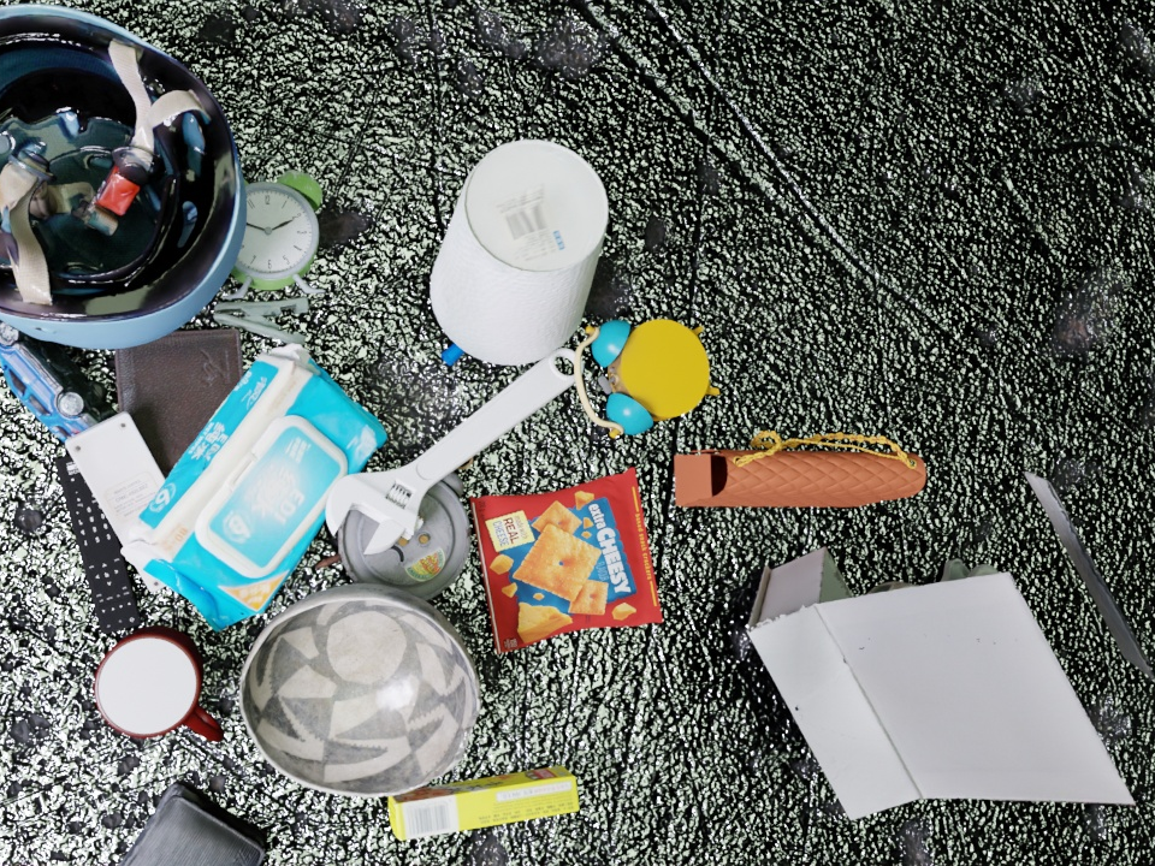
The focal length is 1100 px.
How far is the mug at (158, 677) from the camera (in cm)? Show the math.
Edge pixels: (101, 660), (222, 738)
Physical size ~ 10.6 cm
Size in pixels = sqrt((222 - 101)**2 + (738 - 660)**2) = 144 px
Depth = focal length * physical size / size in pixels = 1100 * 10.6 / 144 = 81.0 cm
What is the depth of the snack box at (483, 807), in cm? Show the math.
Edge pixels: (389, 819), (577, 787)
Physical size ~ 15.1 cm
Size in pixels = sqrt((577 - 389)**2 + (819 - 787)**2) = 191 px
Depth = focal length * physical size / size in pixels = 1100 * 15.1 / 191 = 87.0 cm
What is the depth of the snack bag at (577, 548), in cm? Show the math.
Edge pixels: (482, 575), (648, 543)
Physical size ~ 13.9 cm
Size in pixels = sqrt((648 - 482)**2 + (575 - 543)**2) = 169 px
Depth = focal length * physical size / size in pixels = 1100 * 13.9 / 169 = 90.5 cm
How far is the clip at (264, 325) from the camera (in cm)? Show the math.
Edge pixels: (215, 305), (307, 311)
Physical size ~ 7.4 cm
Size in pixels = sqrt((307 - 215)**2 + (311 - 305)**2) = 92 px
Depth = focal length * physical size / size in pixels = 1100 * 7.4 / 92 = 88.5 cm
